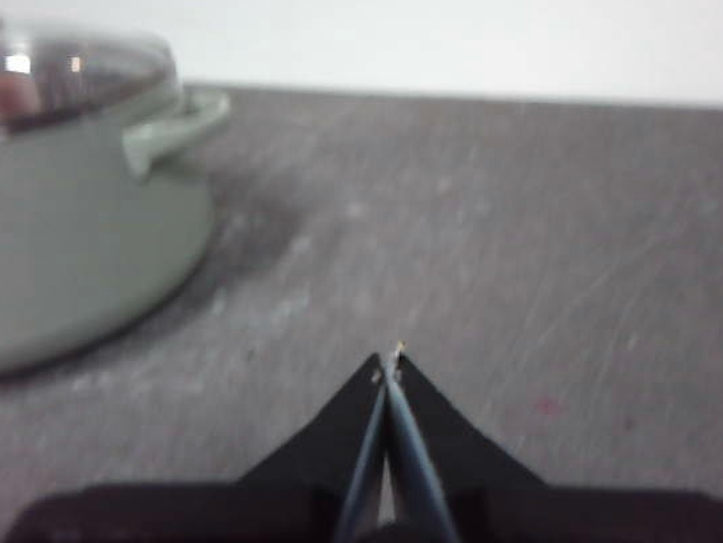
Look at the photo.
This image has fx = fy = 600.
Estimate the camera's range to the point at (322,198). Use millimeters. 512 mm
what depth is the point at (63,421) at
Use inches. 12 in
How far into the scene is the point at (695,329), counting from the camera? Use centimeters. 34 cm
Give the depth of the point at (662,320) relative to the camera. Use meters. 0.35 m
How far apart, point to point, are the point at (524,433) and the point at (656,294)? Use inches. 6 in
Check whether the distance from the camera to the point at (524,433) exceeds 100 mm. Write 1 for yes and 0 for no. 1
